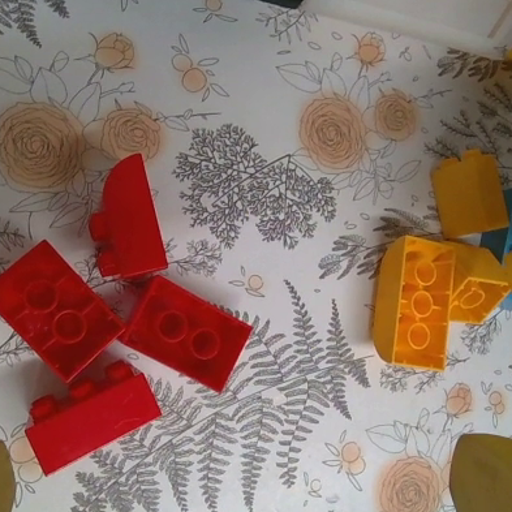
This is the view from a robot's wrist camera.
which direction does the orange lego located at <418, 266> have to move sideways to be centered in the pic?
left
Based on the image, is the orange lego located at <418, 266> less than 0.6 in across? Return a boolean.
false
